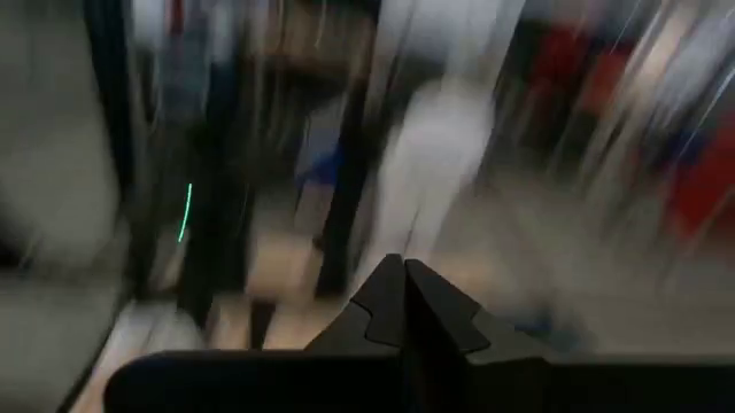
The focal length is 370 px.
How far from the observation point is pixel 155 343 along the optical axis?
62.5 centimetres

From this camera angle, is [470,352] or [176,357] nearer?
[176,357]

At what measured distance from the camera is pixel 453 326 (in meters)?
0.067

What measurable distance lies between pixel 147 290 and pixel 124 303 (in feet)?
0.139

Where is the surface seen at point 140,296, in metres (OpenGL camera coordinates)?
(-0.433, -0.166, -0.700)

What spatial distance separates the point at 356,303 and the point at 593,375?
0.150 ft

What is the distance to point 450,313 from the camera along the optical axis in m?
0.071

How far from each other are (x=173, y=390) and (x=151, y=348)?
0.708 m

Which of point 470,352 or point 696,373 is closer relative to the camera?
point 696,373

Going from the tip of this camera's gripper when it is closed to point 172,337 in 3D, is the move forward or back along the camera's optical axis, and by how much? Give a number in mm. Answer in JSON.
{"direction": "forward", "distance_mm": 530}

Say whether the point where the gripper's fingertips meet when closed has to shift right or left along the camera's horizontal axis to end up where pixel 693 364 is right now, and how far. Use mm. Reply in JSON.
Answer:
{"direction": "right", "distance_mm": 21}

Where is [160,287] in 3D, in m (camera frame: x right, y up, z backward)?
(-0.410, -0.154, -0.726)

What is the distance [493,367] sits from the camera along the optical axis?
0.050 m

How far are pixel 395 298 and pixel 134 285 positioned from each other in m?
0.801

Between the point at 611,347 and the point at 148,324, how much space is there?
1942 mm

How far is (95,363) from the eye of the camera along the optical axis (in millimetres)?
582

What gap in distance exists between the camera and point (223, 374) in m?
0.035

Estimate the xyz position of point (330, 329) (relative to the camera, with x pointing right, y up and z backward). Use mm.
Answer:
(-7, -21, -65)

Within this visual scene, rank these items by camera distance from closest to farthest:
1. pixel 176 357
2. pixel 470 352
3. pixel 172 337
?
pixel 176 357 → pixel 470 352 → pixel 172 337

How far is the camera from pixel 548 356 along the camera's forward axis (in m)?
0.038

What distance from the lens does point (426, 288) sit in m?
0.083

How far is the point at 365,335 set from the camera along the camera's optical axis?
0.062 m

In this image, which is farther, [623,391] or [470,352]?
[470,352]

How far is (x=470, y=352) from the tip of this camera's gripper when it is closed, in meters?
0.051

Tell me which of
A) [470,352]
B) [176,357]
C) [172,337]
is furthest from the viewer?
[172,337]

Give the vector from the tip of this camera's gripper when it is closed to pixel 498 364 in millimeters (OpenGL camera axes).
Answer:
(7, -2, 59)
